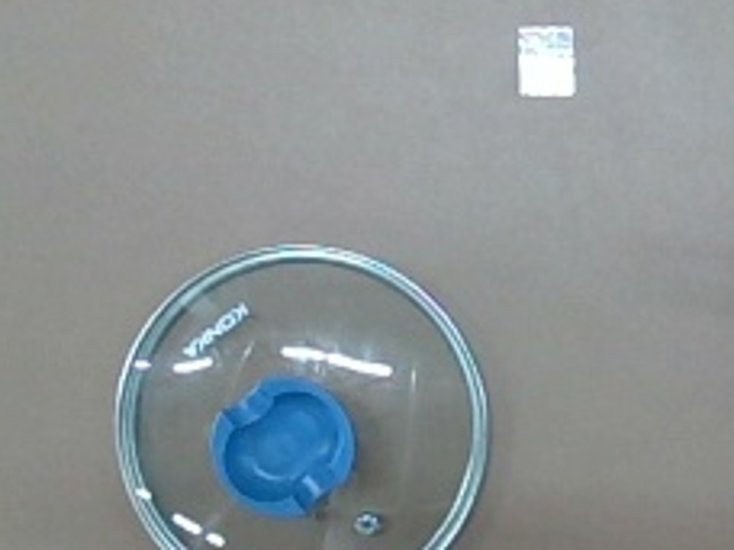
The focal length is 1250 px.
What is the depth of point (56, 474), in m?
0.59
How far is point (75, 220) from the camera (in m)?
0.57
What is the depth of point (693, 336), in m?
0.58
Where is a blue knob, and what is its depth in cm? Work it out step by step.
Position in the image: (288, 439)
Endpoints: (235, 495), (332, 397)
Size in pixels = sqrt((332 - 235)^2 + (495 - 397)^2) = 138 px
True size ≈ 5.9 cm
Depth = focal length * true size / size in pixels = 1250 * 5.9 / 138 = 53.4 cm
